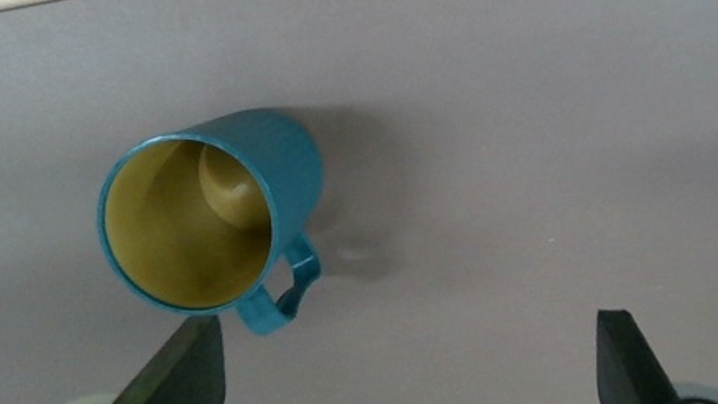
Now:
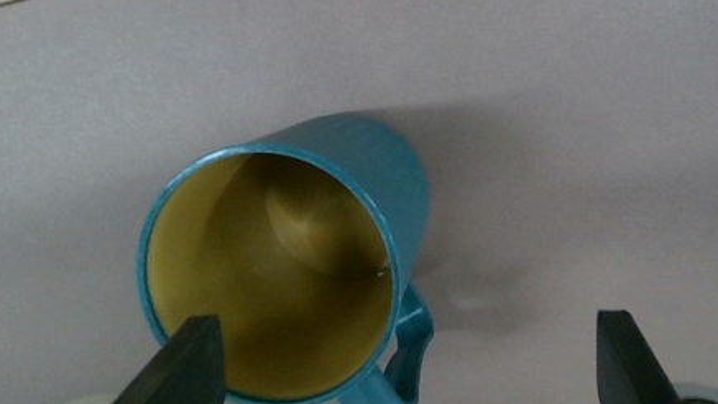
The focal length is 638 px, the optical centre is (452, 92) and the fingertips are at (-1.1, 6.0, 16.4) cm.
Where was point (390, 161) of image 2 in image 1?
[289, 149]
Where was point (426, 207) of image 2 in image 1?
[320, 182]
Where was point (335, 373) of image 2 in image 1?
[234, 291]
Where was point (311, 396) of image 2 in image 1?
[215, 306]
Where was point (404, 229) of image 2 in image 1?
[296, 199]
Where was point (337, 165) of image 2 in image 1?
[244, 152]
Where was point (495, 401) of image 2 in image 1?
[366, 328]
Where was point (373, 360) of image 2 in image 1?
[259, 281]
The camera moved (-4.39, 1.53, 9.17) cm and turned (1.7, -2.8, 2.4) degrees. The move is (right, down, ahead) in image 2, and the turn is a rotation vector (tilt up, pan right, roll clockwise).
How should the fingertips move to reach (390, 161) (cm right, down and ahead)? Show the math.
Same point in image 1: (289, 149)
Lens distortion: small
Corrected for the turn = (289, 149) rotated by (-1.7, 2.8, -2.4) degrees = (324, 173)
Shift in x = 324 - 390 = -66 px
Pixels from centre = 324 - 452 = -128 px
Depth = (focal length · move right - pixels from centre · move ahead) / shift = (638 · (-4.39) - (-128) · 9.17) / (-66) = (-2800.82 - (-1173.76)) / (-66) = -1627.06 / (-66) = 24.7 cm
Right of the camera = (x - centre x) · depth / focal length = (390 - 452) · 24.7 / 638 = -2.4 cm
Down from the camera = (y - centre y) · depth / focal length = (161 - 92) · 24.7 / 638 = 2.7 cm
From the fingertips = (right, down, depth) - fingertips = (-2.4, 2.7, 24.7) - (-1.1, 6.0, 16.4) = (-1.3, -3.3, 8.3) cm
Would closing now pinch that exact spot? no
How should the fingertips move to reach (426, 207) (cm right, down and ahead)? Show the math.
Same point in image 1: (320, 182)
Lens distortion: small
Corrected for the turn = (320, 182) rotated by (-1.7, 2.8, -2.4) degrees = (356, 205)
Shift in x = 356 - 426 = -70 px
Pixels from centre = 356 - 452 = -96 px
Depth = (focal length · move right - pixels from centre · move ahead) / shift = (638 · (-4.39) - (-96) · 9.17) / (-70) = (-2800.82 - (-880.32)) / (-70) = -1920.5 / (-70) = 27.4 cm
Right of the camera = (x - centre x) · depth / focal length = (426 - 452) · 27.4 / 638 = -1.1 cm
Down from the camera = (y - centre y) · depth / focal length = (207 - 92) · 27.4 / 638 = 4.9 cm
From the fingertips = (right, down, depth) - fingertips = (-1.1, 4.9, 27.4) - (-1.1, 6.0, 16.4) = (0.0, -1.1, 11.0) cm
Would closing now pinch that exact spot? no
